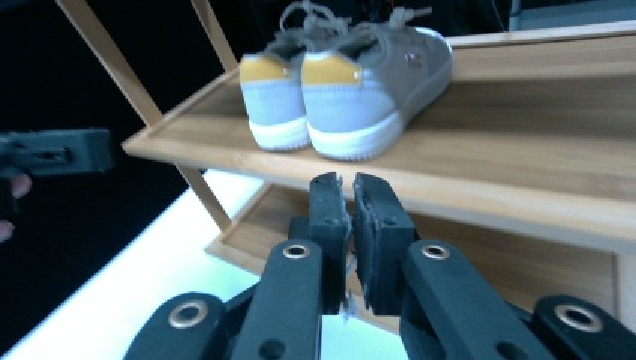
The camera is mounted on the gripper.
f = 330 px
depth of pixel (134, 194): 1093 mm
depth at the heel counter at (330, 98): 196 mm
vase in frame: no
